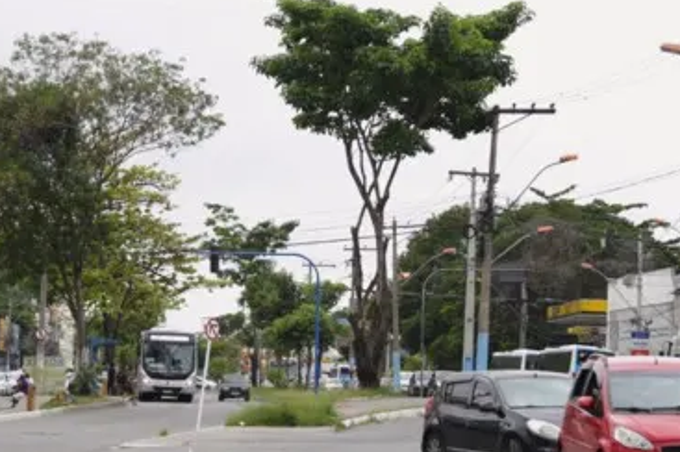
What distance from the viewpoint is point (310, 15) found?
55.5 metres

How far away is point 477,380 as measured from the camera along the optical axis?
2702cm

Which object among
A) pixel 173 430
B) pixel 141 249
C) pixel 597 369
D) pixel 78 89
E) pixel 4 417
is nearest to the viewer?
pixel 597 369

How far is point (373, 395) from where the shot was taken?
58.7 metres

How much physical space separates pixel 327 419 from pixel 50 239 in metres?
20.7

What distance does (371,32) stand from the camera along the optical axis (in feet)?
181

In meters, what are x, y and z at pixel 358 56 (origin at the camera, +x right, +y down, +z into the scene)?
(0.57, -5.23, 54.97)

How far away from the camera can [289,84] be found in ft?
183

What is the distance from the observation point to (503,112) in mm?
56862

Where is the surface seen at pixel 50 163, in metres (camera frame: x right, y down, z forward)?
(-10.30, -2.21, 62.89)

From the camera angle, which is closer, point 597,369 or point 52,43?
point 597,369

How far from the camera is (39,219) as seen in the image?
62873 millimetres

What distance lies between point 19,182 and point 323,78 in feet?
41.1

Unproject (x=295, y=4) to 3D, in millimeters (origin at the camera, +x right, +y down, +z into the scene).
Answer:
(-1386, -6930, 55606)

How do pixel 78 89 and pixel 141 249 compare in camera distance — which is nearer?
pixel 78 89

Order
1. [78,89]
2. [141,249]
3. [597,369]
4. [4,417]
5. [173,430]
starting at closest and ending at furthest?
[597,369] → [173,430] → [4,417] → [78,89] → [141,249]

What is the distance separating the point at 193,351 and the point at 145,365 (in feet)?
7.74

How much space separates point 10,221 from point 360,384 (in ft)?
45.4

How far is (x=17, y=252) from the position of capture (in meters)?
63.6

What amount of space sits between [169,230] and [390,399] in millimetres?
21334

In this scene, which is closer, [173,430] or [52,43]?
[173,430]

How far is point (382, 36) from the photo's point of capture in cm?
5540

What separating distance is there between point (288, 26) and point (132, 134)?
1015 centimetres
